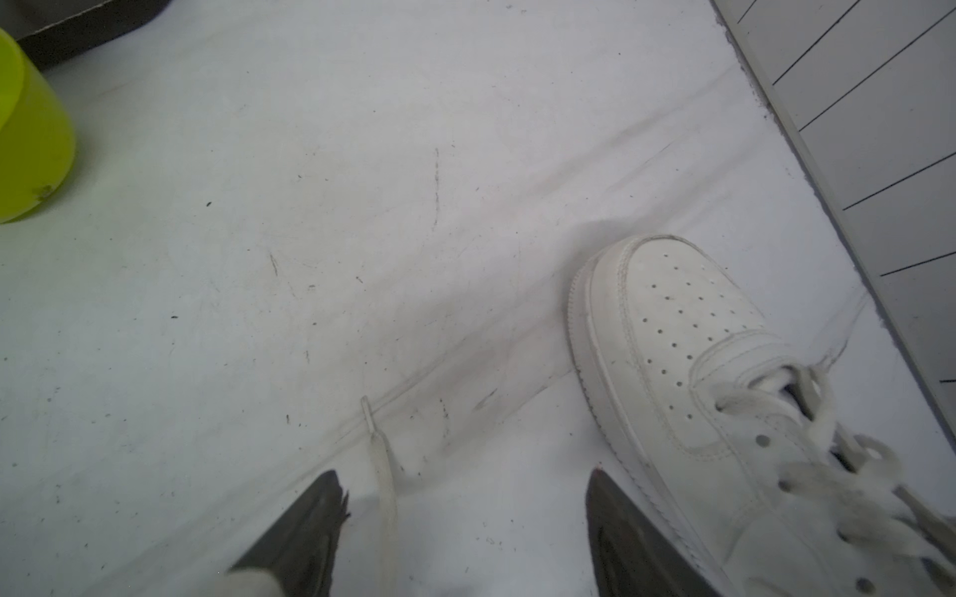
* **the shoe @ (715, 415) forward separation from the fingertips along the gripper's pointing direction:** 3.6 cm
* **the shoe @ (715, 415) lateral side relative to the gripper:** right
